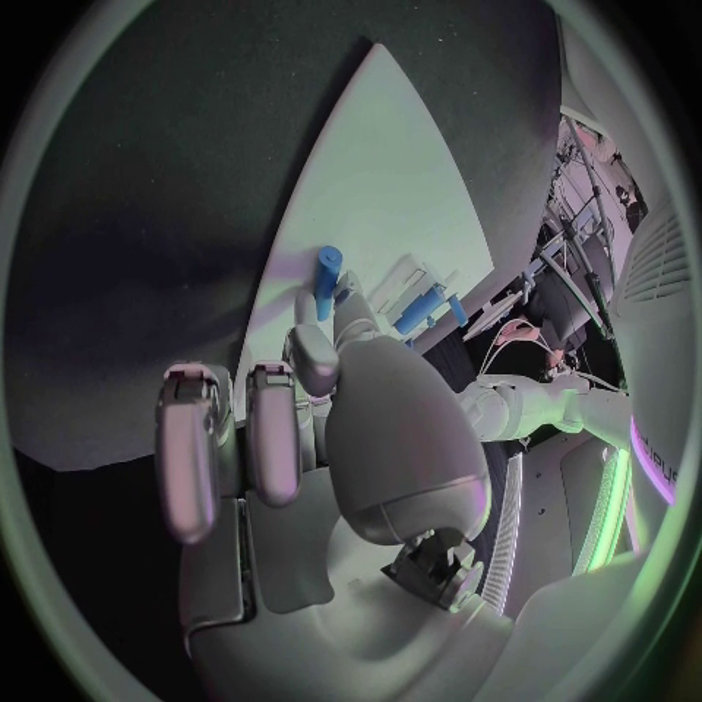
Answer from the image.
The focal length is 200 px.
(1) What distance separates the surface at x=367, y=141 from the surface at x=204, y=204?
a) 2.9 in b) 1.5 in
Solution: a)
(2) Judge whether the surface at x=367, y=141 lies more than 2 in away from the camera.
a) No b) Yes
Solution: b)
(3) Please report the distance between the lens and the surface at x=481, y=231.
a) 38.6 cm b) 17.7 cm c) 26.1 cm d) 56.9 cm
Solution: b)
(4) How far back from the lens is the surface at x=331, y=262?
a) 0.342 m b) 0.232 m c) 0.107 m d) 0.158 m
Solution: c)
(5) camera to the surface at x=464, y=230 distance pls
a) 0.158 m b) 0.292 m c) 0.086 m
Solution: a)
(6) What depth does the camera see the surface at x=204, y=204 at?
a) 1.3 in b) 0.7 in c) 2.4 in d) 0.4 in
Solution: c)
